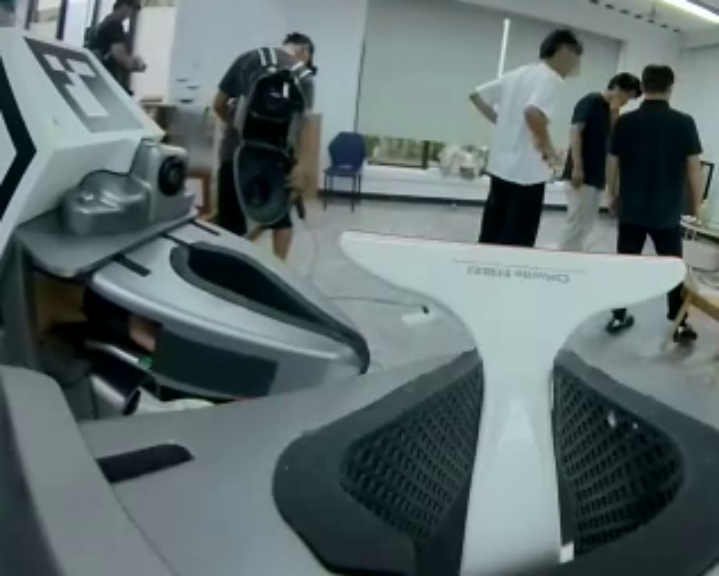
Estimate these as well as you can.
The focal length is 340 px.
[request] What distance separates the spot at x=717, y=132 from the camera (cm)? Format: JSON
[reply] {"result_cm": 216.6}
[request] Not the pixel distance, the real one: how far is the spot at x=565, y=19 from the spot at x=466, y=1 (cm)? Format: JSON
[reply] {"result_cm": 130.1}
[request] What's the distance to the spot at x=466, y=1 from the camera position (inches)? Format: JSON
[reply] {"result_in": 116.1}
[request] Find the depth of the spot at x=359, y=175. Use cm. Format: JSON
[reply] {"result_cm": 392.0}
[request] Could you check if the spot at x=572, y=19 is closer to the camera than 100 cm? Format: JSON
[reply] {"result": false}
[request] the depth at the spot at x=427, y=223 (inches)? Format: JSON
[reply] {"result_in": 135.4}
